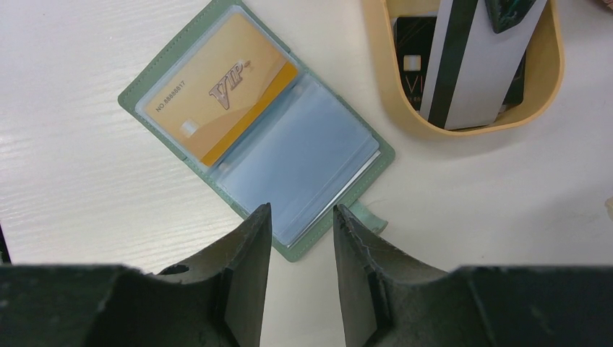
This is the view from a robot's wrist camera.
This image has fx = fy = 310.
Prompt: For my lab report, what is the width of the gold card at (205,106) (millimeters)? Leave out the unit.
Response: 57

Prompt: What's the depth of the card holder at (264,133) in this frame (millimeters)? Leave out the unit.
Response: 204

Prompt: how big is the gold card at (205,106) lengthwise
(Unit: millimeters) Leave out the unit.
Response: 87

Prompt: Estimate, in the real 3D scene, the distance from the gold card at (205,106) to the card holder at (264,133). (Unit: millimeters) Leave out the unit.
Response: 41

